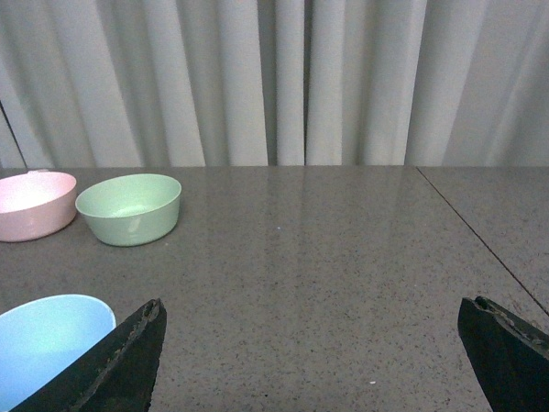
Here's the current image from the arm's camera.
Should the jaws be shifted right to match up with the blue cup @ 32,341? No.
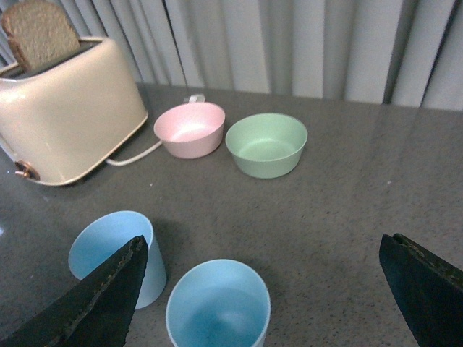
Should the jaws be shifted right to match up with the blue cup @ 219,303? No.
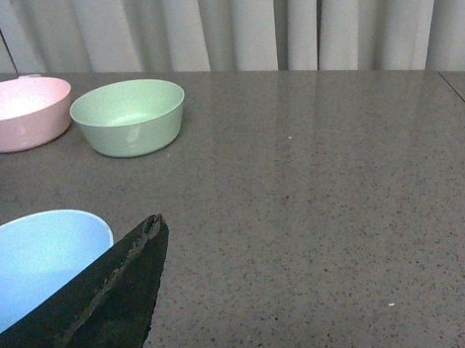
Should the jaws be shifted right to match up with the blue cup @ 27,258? No.
